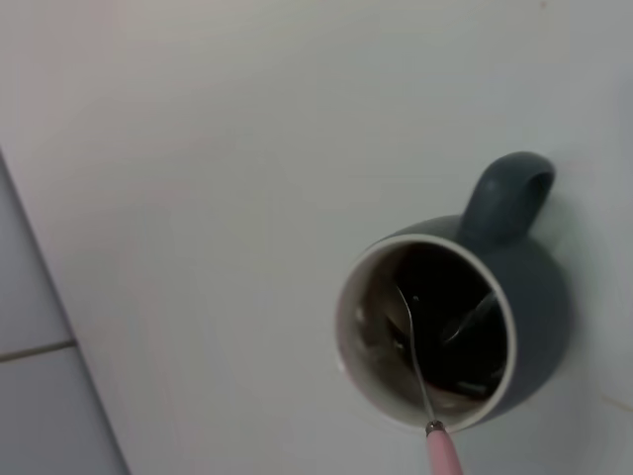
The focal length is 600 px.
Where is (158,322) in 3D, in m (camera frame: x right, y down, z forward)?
(-0.112, 0.061, 0.446)

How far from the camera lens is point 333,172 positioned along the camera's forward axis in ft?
1.169

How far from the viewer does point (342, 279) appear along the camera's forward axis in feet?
1.177

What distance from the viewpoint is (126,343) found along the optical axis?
46.7cm

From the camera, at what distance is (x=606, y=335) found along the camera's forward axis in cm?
28.2

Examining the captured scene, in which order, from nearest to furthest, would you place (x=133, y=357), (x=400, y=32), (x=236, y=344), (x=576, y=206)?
1. (x=576, y=206)
2. (x=400, y=32)
3. (x=236, y=344)
4. (x=133, y=357)

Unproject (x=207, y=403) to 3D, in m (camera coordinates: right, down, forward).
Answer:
(-0.072, 0.114, 0.424)

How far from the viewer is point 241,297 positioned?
1.316ft

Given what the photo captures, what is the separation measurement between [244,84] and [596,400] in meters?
0.270

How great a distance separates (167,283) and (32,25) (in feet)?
0.843

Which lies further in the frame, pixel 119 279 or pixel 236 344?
pixel 119 279

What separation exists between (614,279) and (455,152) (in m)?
0.097

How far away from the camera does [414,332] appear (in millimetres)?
302

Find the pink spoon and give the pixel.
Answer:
(442,453)

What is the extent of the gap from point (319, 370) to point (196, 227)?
13.3cm

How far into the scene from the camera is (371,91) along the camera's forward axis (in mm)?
340

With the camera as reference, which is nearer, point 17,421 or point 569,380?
point 569,380

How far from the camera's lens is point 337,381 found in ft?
1.195
